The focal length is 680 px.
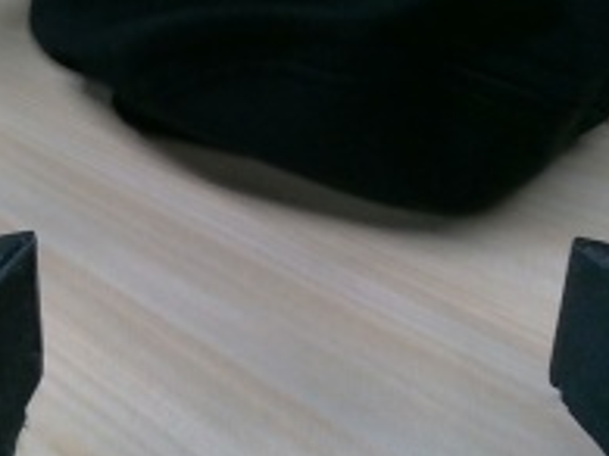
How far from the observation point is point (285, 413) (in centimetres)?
14.7

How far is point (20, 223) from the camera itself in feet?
0.644

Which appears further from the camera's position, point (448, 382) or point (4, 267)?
point (448, 382)

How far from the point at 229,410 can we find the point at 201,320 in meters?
0.027

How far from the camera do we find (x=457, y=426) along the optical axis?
14.3 centimetres

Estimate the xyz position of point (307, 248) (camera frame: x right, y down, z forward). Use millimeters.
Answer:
(0, 5, 181)

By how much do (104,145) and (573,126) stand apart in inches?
5.50

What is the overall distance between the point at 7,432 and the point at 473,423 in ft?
0.315

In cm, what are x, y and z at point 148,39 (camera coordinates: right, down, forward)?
(-4.2, -5.1, 17.9)

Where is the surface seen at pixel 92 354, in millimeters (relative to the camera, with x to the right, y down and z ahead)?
(-52, 31, 161)

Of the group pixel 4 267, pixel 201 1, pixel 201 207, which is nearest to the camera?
pixel 4 267

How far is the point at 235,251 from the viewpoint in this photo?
0.181 metres

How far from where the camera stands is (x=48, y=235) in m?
0.192

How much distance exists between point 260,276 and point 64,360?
0.174ft

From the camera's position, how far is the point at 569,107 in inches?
6.64

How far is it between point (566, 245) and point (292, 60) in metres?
0.082

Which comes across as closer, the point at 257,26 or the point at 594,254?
the point at 594,254

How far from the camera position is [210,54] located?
17.6cm

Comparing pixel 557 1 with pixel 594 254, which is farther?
pixel 557 1

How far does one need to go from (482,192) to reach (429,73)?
3.7cm

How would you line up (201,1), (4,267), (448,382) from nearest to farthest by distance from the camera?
(4,267) → (448,382) → (201,1)

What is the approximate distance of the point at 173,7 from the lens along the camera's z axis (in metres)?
0.175

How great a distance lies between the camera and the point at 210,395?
151 mm
